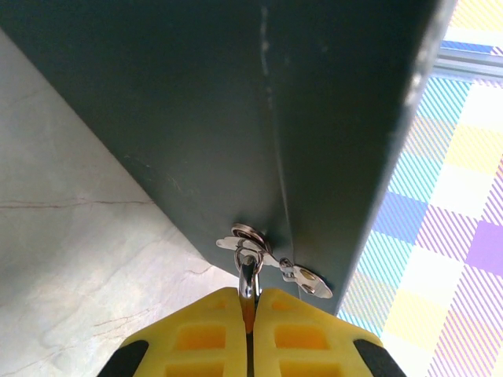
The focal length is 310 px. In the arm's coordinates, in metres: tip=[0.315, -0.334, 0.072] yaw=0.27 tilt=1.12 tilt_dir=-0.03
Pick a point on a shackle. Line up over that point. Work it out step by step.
Shackle: at (248, 275)
Going straight down, the gripper lands at: (122, 246)
Gap right in the image ≈ 0.003 m
Gap up in the image ≈ 0.011 m, after correcting for the viewing angle (in raw pixels, the point is below the landing spot)
Image right, in the arm's axes = (cos(yaw), sin(yaw)) = (cos(0.27), sin(0.27)) = (0.964, 0.267)
Image up, in the arm's axes = (-sin(yaw), cos(yaw)) = (-0.267, 0.964)
Move = gap right × image right + gap up × image up = 0.003 × (0.964, 0.267) + 0.011 × (-0.267, 0.964) = (0.000, 0.011) m
Target = tip + move = (0.315, -0.334) + (0.000, 0.011) = (0.315, -0.323) m
Distance to move = √(0.000² + 0.011²) = 0.011 m
Lined up to begin with (within 0.02 m)? 0.011 < 0.02, so yes
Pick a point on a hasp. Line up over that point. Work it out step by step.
Hasp: at (250, 237)
Going straight down, the gripper lands at: (122, 246)
Gap right in the image ≈ 0.013 m
Gap up in the image ≈ 0.015 m
Image right, in the arm's axes = (cos(yaw), sin(yaw)) = (cos(0.27), sin(0.27)) = (0.964, 0.267)
Image up, in the arm's axes = (-sin(yaw), cos(yaw)) = (-0.267, 0.964)
Move = gap right × image right + gap up × image up = 0.013 × (0.964, 0.267) + 0.015 × (-0.267, 0.964) = (0.009, 0.018) m
Target = tip + move = (0.315, -0.334) + (0.009, 0.018) = (0.324, -0.316) m
Distance to move = √(0.009² + 0.018²) = 0.02012 m
Lined up to begin with (within 0.02 m)? 0.02012 ≥ 0.02, so no
